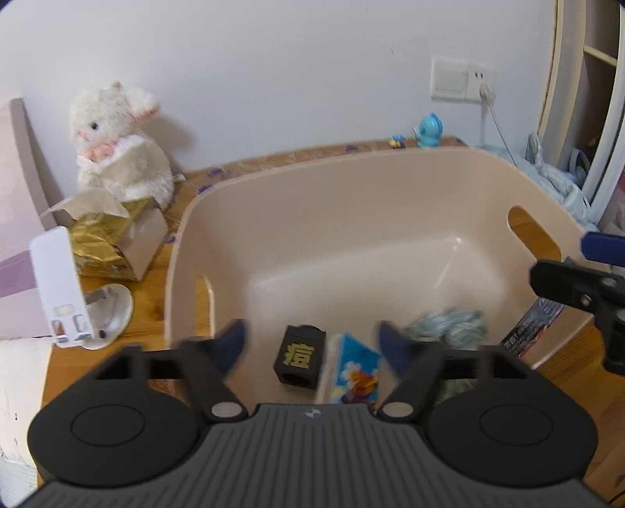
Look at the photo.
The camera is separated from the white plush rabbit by 32.4 cm.
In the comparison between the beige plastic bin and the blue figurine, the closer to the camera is the beige plastic bin.
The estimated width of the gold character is 1.9 cm.
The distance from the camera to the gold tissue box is 28.1 cm.
